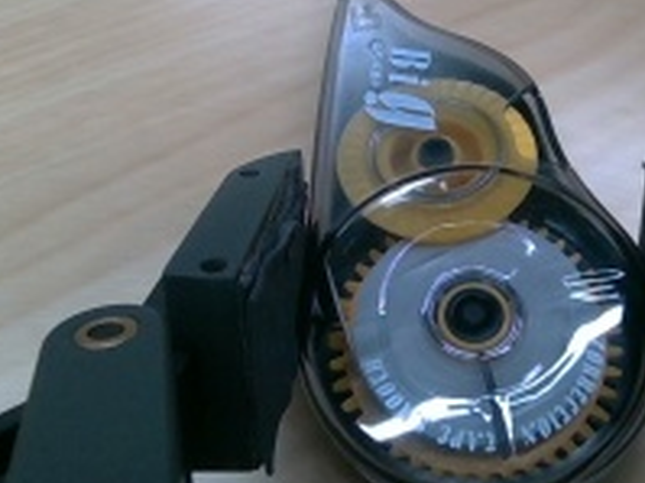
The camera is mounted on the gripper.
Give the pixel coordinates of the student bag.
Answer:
I'd need a view that shows the student bag, and this one doesn't.
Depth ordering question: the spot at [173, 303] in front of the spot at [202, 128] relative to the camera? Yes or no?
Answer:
Yes.
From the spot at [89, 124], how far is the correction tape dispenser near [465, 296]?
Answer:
83 mm.
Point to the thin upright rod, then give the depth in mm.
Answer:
I can't tell, because I don't see any thin upright rod.
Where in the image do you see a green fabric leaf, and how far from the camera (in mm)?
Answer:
There isn't a green fabric leaf in this view.
